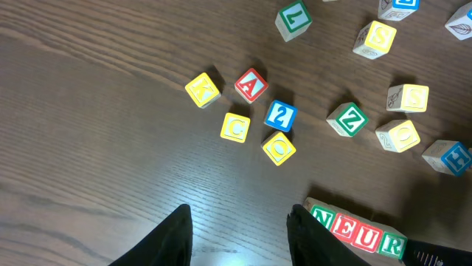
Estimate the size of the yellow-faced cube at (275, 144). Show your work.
Physical span ≈ 3.3 cm
Edge pixels: (269, 137), (287, 158)
Span in pixels = √((287 − 269)² + (158 − 137)²) = 28 px
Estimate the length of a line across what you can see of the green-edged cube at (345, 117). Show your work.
Physical span ≈ 3.6 cm
Edge pixels: (337, 108), (358, 131)
Span in pixels = √((358 − 337)² + (131 − 108)²) = 31 px
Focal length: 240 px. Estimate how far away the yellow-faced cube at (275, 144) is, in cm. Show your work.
Depth = focal length × physical span ÷ span in pixels = 240 × 3.3 ÷ 28 = 28.3 cm
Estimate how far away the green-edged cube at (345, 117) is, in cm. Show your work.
Depth = focal length × physical span ÷ span in pixels = 240 × 3.6 ÷ 31 = 27.9 cm
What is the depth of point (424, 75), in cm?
30.4
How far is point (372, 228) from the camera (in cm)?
28.4
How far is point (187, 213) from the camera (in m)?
0.089
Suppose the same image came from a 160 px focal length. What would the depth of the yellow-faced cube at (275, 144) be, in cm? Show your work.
Depth = focal length × physical span ÷ span in pixels = 160 × 3.3 ÷ 28 = 18.9 cm
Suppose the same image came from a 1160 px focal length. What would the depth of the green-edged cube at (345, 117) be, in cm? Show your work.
Depth = focal length × physical span ÷ span in pixels = 1160 × 3.6 ÷ 31 = 134.7 cm
